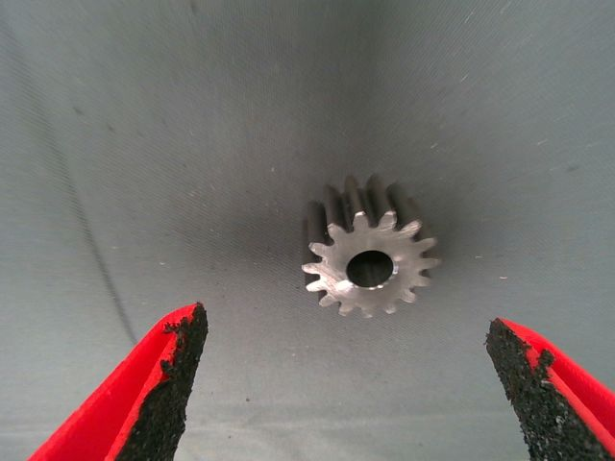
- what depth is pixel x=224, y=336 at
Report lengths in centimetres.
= 16.3
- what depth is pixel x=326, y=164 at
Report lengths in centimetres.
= 11.8
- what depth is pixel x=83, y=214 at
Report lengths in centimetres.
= 12.5
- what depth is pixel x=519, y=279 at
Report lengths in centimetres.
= 14.9
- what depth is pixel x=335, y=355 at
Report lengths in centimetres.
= 17.3
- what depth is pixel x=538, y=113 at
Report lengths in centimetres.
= 11.1
